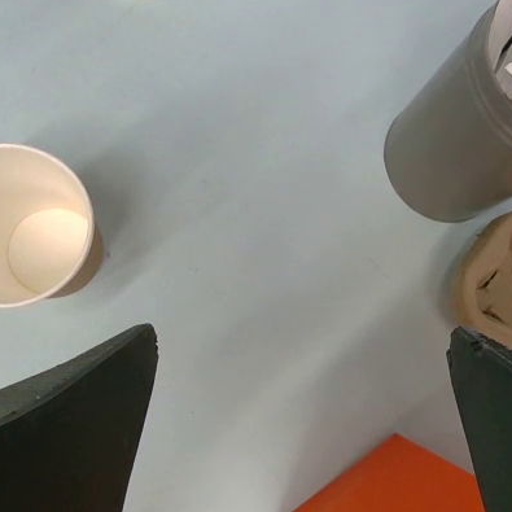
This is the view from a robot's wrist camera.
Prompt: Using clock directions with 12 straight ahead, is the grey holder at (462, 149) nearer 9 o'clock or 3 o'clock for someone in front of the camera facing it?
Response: 9 o'clock

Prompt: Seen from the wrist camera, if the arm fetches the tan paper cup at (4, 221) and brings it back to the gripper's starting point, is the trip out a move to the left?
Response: yes

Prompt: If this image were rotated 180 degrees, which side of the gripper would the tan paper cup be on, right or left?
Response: right

